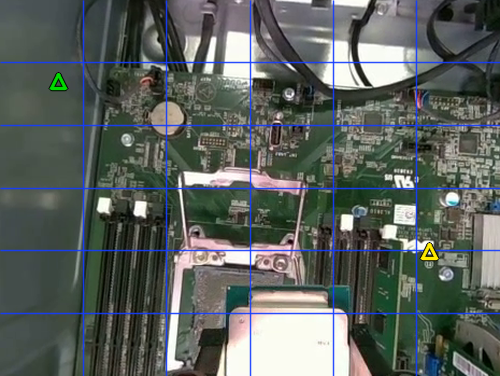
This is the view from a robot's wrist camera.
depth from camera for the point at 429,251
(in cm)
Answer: 24.8 cm.
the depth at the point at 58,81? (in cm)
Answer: 20.6 cm.
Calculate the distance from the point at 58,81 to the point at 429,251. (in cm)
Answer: 22.1 cm.
